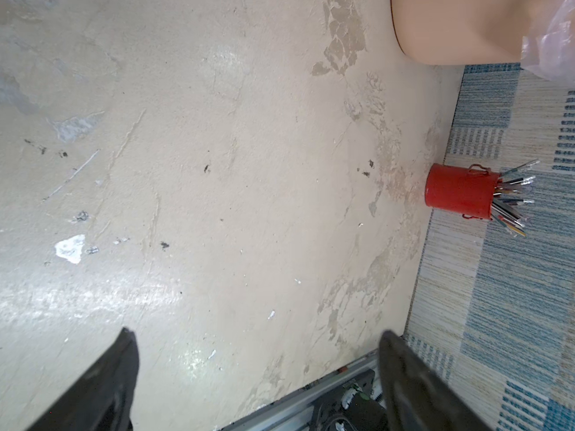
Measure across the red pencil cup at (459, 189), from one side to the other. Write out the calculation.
True size ≈ 8.5 cm
Edge pixels: (455, 211), (465, 168)
Apparent size = √((465 − 455)² + (211 − 168)²) = 44 px
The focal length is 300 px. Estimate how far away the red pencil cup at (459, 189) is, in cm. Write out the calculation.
Distance from the camera = focal length × true size ÷ apparent size = 300 × 8.5 ÷ 44 = 58.0 cm
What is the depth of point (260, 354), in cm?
33.2
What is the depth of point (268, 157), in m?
0.292
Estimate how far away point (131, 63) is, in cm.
19.3
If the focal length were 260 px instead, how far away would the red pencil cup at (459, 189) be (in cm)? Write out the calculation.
Distance from the camera = focal length × true size ÷ apparent size = 260 × 8.5 ÷ 44 = 50.2 cm
